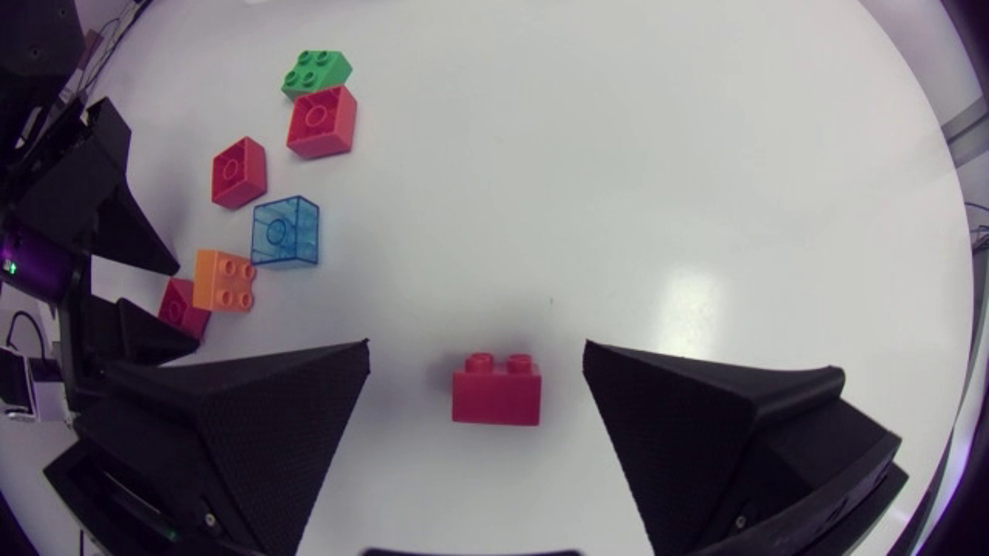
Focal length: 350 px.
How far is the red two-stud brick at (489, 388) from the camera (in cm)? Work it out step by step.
True span ≈ 3.1 cm
Endpoints: (451, 387), (539, 390)
Apparent span = sqrt((539 - 451)^2 + (390 - 387)^2) = 88 px
Distance = focal length * true span / apparent span = 350 * 3.1 / 88 = 12.3 cm
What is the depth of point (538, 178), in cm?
16.1
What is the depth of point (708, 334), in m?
0.14
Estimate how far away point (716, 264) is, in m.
0.14
